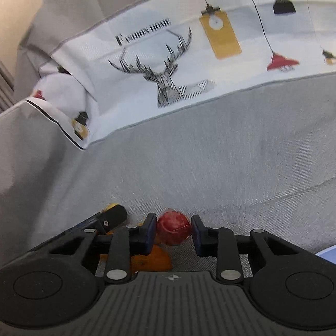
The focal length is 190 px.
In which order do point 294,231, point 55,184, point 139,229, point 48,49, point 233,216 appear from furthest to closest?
point 48,49
point 55,184
point 233,216
point 294,231
point 139,229

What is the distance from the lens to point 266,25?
0.965 feet

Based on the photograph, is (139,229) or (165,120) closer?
(139,229)

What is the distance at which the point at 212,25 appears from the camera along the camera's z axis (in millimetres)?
325

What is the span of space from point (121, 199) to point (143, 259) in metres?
0.111

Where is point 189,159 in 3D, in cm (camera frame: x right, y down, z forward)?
(2.8, -1.1, 25.1)

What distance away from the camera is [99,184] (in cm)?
29.0

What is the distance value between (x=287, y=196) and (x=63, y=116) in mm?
405

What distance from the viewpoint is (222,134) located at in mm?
256

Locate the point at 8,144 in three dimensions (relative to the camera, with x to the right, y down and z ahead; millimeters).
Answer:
(-260, -40, 236)

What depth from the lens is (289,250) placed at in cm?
6.6

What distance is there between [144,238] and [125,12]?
456 millimetres

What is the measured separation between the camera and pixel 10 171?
8.68 inches

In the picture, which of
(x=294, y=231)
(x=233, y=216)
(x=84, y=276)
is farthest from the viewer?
(x=233, y=216)

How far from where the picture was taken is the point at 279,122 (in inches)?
8.89

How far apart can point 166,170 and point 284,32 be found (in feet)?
1.317

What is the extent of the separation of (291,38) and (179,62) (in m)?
0.271

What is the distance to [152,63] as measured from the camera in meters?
0.389

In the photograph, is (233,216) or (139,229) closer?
(139,229)

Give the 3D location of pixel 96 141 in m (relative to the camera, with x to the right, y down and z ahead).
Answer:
(-0.150, -0.056, 0.386)

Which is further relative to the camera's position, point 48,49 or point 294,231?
point 48,49

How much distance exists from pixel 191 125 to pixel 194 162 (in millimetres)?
76

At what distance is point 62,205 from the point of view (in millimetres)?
293
